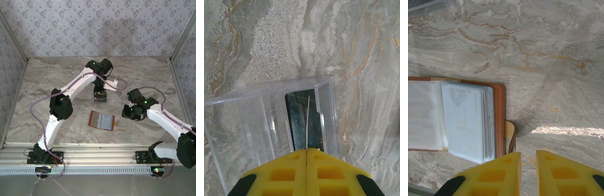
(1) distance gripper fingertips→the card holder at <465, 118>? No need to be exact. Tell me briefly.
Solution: 5 inches in a straight line.
